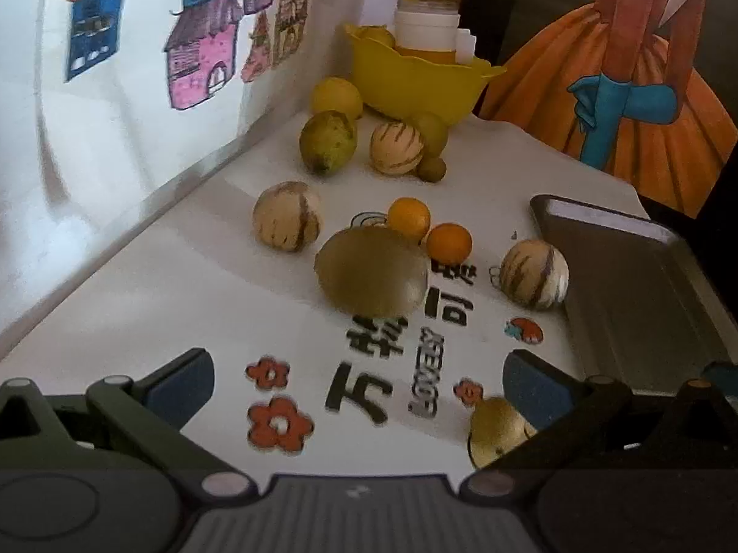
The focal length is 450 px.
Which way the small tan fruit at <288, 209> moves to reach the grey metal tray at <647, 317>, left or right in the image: right.
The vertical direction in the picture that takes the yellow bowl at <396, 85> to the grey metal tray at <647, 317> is down.
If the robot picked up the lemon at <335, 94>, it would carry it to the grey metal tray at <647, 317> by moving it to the right in the frame.
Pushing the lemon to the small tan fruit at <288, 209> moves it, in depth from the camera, closer
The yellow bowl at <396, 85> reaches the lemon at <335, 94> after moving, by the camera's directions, 7.0 cm to the left, 2.1 cm down and 2.9 cm back.
